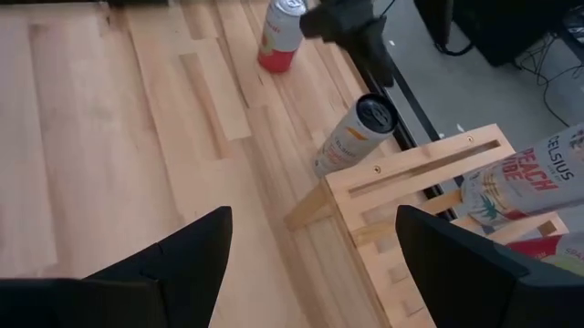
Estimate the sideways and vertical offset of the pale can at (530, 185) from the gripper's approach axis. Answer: right by 18 cm; down by 4 cm
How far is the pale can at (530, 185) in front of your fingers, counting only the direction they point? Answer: 12 cm
